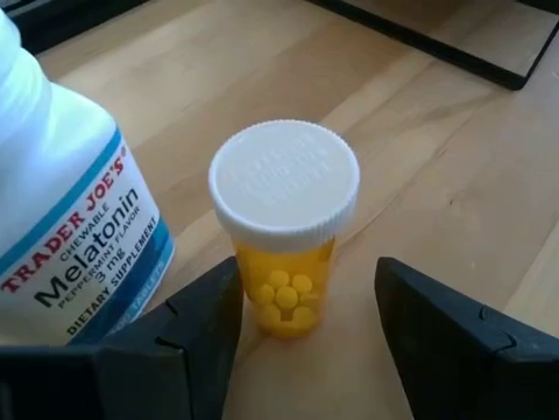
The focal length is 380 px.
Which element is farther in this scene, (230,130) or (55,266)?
(230,130)

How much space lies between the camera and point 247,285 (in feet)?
0.31

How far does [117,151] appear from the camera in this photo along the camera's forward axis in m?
0.08

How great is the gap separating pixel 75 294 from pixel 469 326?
8.0 centimetres

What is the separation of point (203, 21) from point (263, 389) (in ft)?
0.66

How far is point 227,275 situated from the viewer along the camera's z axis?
0.09m

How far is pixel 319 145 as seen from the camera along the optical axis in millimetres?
75

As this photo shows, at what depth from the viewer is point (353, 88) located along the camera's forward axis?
0.18 metres

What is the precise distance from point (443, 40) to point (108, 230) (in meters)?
0.19

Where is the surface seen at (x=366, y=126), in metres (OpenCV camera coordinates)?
(0.038, -0.037, 0.167)

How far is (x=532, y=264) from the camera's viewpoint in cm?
12.5

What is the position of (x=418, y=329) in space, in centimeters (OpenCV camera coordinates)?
(3.0, 2.5, 8.0)

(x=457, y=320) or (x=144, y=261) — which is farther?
(x=144, y=261)

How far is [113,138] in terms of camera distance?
78 millimetres

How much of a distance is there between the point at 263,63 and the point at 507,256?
142mm

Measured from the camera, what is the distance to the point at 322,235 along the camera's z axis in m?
0.07

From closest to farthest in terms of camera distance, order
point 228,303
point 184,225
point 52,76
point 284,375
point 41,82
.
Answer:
point 41,82
point 228,303
point 284,375
point 184,225
point 52,76

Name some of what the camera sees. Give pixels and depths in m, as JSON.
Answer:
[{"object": "white cap", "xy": [284, 228], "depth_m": 0.064}]
